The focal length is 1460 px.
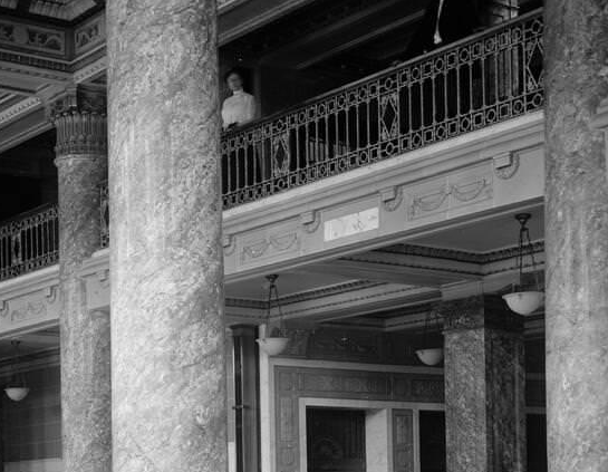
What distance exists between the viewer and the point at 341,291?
17.0 metres

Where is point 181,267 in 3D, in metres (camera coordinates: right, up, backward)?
(-0.68, -0.17, -8.08)

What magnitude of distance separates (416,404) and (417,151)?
8.16m

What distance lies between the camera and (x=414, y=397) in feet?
63.9

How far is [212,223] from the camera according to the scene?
8252mm

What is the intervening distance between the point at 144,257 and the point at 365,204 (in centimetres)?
458

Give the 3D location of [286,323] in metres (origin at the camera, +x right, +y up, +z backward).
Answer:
(-0.22, -1.06, -17.76)

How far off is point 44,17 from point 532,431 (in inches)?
368

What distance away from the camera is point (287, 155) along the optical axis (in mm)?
13976

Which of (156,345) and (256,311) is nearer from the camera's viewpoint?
(156,345)

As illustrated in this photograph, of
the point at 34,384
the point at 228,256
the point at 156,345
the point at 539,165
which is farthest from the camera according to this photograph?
the point at 34,384

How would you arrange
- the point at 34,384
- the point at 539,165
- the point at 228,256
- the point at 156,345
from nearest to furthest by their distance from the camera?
the point at 156,345 → the point at 539,165 → the point at 228,256 → the point at 34,384

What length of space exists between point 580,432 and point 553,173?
183cm

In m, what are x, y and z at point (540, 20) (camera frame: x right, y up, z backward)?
(1.83, 1.67, -11.62)

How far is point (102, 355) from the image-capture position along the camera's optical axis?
51.8 feet

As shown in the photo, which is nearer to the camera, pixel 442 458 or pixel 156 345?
pixel 156 345

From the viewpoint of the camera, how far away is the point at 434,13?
43.1 ft

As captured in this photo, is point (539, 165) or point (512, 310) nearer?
point (539, 165)

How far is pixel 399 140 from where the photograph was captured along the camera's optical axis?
12307mm

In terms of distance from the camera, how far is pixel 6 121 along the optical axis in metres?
18.2

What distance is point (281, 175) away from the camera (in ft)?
44.8

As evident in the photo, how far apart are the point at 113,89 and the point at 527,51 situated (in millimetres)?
4213

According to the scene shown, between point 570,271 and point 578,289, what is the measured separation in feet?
0.45
